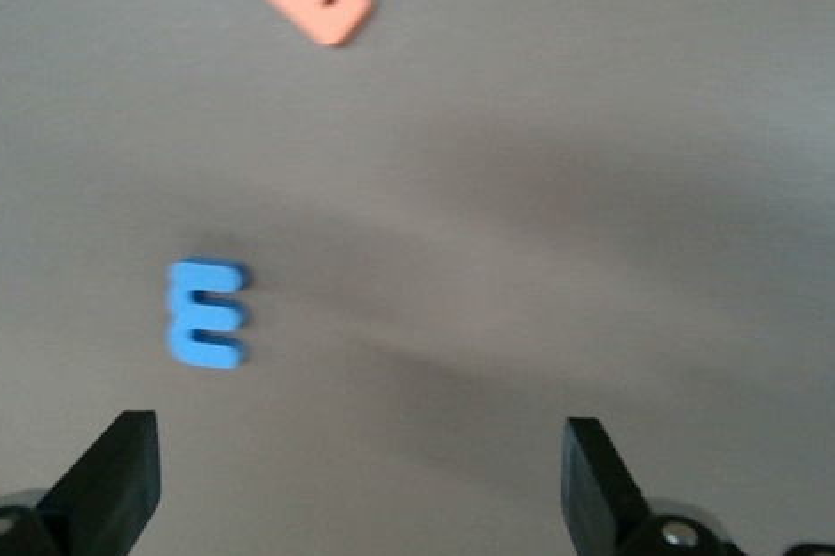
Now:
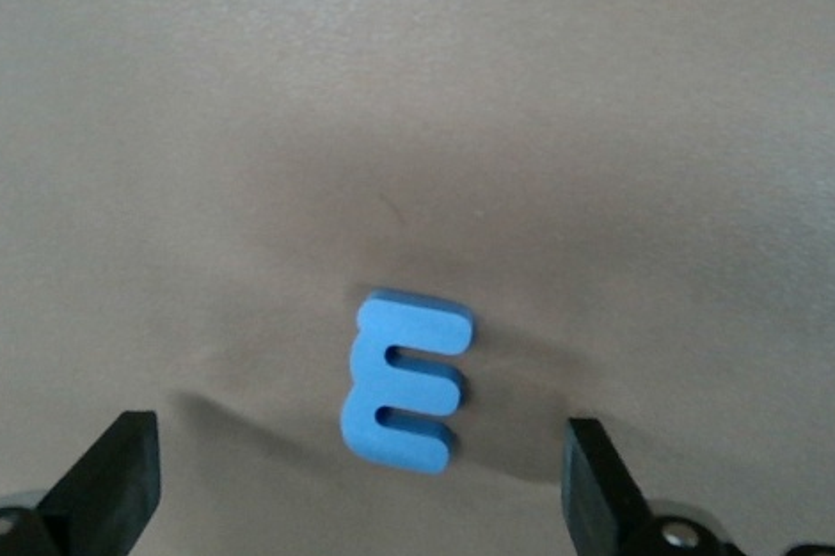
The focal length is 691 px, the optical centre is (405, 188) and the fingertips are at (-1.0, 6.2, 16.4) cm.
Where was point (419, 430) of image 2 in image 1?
[218, 342]
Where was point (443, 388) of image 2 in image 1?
[230, 314]
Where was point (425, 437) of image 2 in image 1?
[222, 346]
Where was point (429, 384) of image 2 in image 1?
[221, 312]
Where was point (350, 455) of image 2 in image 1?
[175, 361]
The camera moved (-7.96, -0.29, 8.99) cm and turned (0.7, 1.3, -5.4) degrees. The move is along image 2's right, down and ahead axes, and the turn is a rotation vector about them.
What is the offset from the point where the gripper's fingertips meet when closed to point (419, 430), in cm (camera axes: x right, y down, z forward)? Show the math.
In image 1: (218, 342)
Lens distortion: small
Without the rotation = (218, 342) rotated by (-0.7, -1.3, 5.4) degrees = (186, 333)
Shift in x = 186 - 419 = -233 px
Pixels from centre = 186 - 405 = -219 px
Depth = (focal length * move right - pixels from centre * move ahead) / shift = (691 * (-7.96) - (-219) * 8.99) / (-233) = (-5500.36 - (-1968.81)) / (-233) = -3531.55 / (-233) = 15.2 cm
Right of the camera = (x - centre x) * depth / focal length = (419 - 405) * 15.2 / 691 = 0.3 cm
Down from the camera = (y - centre y) * depth / focal length = (430 - 188) * 15.2 / 691 = 5.3 cm
From the fingertips = (right, down, depth) - fingertips = (0.3, 5.3, 15.2) - (-1.0, 6.2, 16.4) = (1.3, -0.9, -1.2) cm
Between the fingers? yes
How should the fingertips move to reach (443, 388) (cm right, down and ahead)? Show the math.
In image 1: (230, 314)
Lens distortion: small
Without the rotation = (230, 314) rotated by (-0.7, -1.3, 5.4) degrees = (201, 306)
Shift in x = 201 - 443 = -242 px
Pixels from centre = 201 - 405 = -204 px
Depth = (focal length * move right - pixels from centre * move ahead) / shift = (691 * (-7.96) - (-204) * 8.99) / (-242) = (-5500.36 - (-1833.96)) / (-242) = -3666.4 / (-242) = 15.2 cm
Right of the camera = (x - centre x) * depth / focal length = (443 - 405) * 15.2 / 691 = 0.8 cm
Down from the camera = (y - centre y) * depth / focal length = (388 - 188) * 15.2 / 691 = 4.4 cm
From the fingertips = (right, down, depth) - fingertips = (0.8, 4.4, 15.2) - (-1.0, 6.2, 16.4) = (1.8, -1.8, -1.2) cm
Between the fingers? no
